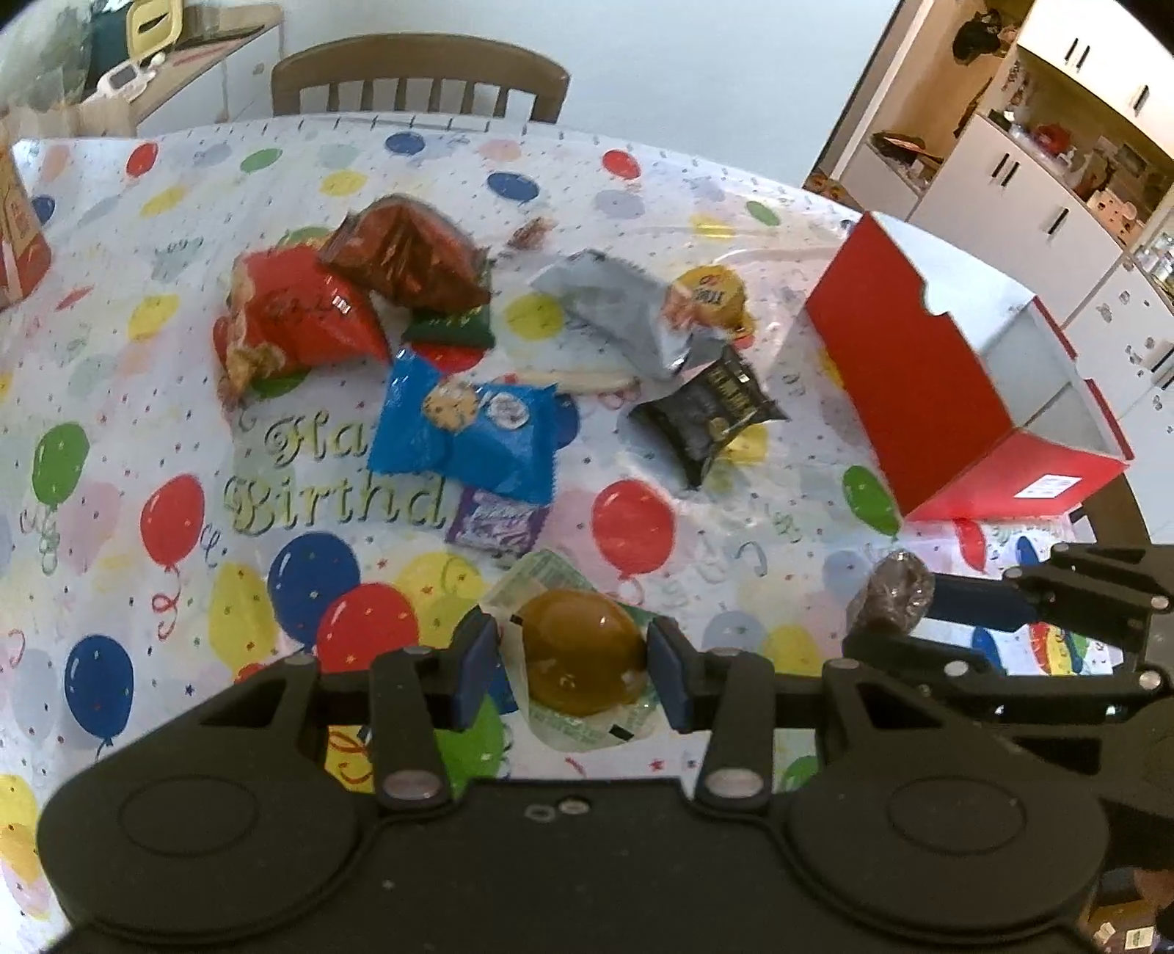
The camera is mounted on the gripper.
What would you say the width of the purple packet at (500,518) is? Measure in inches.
1.0 inches.

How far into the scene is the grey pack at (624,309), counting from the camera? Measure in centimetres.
29.4 centimetres.

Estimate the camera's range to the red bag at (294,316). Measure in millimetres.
224 millimetres.

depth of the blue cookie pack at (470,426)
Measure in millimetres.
229 millimetres.

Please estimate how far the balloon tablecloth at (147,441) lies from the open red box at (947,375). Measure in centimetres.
44.5 centimetres.

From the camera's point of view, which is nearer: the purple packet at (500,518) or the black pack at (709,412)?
The purple packet.

